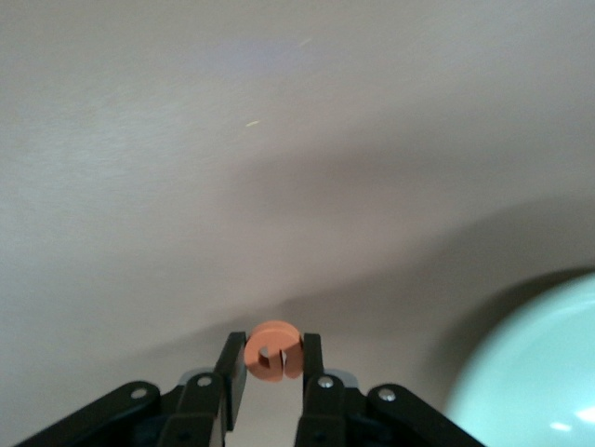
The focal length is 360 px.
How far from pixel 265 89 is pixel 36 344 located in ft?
0.586

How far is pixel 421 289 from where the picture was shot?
0.186 metres

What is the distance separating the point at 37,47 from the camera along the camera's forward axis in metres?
0.161

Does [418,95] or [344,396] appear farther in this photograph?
[418,95]

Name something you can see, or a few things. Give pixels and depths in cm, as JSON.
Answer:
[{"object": "green plate", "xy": [535, 373], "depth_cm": 18.6}]

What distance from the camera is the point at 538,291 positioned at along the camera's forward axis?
18.6 centimetres

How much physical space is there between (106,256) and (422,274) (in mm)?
161

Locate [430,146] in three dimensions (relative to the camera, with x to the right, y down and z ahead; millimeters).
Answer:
(63, -37, 172)

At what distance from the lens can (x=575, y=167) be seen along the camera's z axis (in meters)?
0.174

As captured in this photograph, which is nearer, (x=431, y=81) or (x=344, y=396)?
(x=344, y=396)

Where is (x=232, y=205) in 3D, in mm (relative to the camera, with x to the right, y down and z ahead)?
(-33, -10, 176)

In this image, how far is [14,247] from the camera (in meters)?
0.179

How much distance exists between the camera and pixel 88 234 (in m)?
0.179

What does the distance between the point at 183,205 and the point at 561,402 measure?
0.733ft

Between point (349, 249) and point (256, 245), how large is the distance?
0.153ft

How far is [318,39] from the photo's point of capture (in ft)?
0.532

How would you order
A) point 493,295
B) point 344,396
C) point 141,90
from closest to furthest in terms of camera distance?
point 344,396 → point 141,90 → point 493,295

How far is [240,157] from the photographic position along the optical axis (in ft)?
0.564
